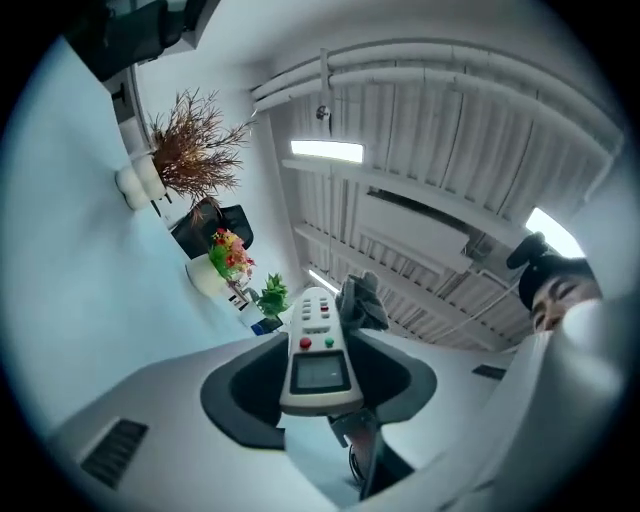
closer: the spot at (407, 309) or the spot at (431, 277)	spot at (431, 277)
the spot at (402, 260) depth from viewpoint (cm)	282
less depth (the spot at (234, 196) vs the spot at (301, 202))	spot at (234, 196)
